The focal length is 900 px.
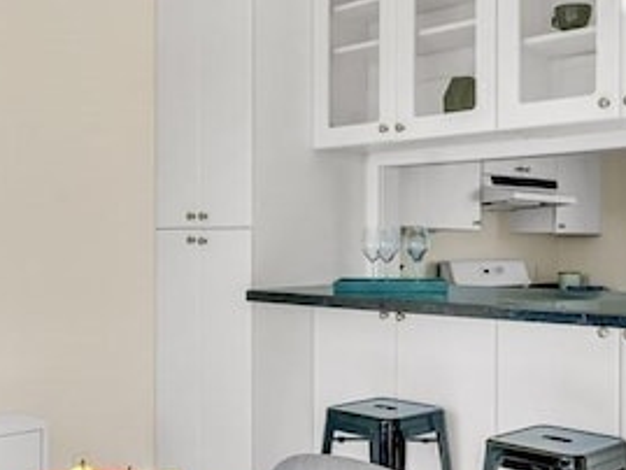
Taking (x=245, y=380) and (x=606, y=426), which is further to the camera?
(x=245, y=380)

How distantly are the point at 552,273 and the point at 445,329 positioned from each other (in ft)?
5.73

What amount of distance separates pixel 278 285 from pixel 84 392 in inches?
33.6

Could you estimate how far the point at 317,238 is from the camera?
3.62 meters

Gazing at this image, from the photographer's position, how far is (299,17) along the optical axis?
3.56 metres

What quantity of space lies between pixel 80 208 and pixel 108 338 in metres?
0.52

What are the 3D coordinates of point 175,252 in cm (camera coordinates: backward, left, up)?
(-364, 55, -7)

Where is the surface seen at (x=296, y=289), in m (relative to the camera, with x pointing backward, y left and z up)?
(-3.37, 0.06, -0.21)

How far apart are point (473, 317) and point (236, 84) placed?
131cm

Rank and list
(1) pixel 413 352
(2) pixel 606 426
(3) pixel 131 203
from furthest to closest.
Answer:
1. (3) pixel 131 203
2. (1) pixel 413 352
3. (2) pixel 606 426

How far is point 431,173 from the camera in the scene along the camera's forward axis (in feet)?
12.5

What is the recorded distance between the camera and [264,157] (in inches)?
134

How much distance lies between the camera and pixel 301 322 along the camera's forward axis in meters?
3.42

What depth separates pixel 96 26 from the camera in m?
3.53

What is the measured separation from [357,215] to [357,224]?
0.04 meters

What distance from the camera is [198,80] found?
140 inches

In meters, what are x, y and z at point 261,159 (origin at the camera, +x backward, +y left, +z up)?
(-3.40, 0.19, 0.28)

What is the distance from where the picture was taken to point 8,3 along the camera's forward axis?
3.27m

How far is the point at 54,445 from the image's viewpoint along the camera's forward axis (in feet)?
11.1

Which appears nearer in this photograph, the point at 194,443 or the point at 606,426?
the point at 606,426

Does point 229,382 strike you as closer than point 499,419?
No

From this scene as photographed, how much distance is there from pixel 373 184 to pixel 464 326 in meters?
1.02

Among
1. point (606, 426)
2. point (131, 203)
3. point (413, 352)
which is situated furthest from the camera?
point (131, 203)
